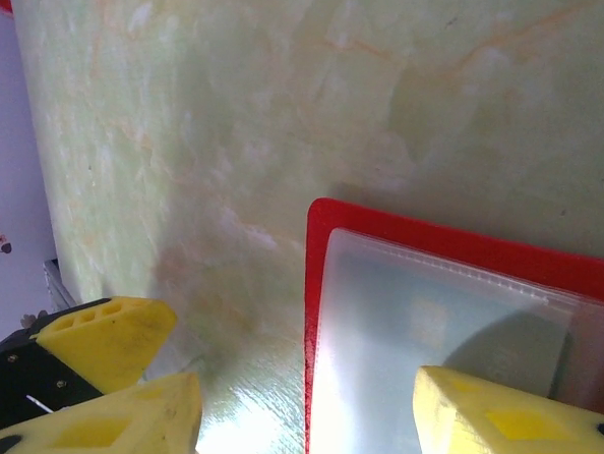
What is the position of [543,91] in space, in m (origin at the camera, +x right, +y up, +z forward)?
(0.044, 0.025, 0.072)

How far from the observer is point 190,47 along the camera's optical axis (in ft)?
0.514

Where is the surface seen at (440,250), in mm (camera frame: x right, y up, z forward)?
(30, -5, 86)

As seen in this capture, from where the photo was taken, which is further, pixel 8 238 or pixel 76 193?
pixel 8 238

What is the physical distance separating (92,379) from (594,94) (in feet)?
0.740

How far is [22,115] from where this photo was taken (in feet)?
1.587

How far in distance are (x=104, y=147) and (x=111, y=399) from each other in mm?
224

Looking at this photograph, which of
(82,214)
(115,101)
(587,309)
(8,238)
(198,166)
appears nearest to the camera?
(587,309)

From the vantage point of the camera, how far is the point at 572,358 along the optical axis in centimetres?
6.9

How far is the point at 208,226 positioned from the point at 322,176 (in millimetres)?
75

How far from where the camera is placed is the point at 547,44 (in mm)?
70

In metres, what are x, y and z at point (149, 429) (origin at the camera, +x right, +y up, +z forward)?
(-0.026, -0.034, 0.065)

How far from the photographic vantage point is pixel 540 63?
7.2 centimetres

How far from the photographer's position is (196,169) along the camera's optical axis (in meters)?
0.173

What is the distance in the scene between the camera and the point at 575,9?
0.219ft

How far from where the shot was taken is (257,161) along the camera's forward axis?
0.456ft

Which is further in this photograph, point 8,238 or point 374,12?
point 8,238

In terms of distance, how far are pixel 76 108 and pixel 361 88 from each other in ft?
0.871

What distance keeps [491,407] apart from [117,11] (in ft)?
0.762

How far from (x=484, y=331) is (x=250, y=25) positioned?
112 millimetres

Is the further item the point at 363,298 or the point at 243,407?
the point at 243,407

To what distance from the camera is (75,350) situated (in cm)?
19.0

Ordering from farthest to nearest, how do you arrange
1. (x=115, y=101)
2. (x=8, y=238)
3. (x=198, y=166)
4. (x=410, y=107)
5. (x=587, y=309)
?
(x=8, y=238), (x=115, y=101), (x=198, y=166), (x=410, y=107), (x=587, y=309)
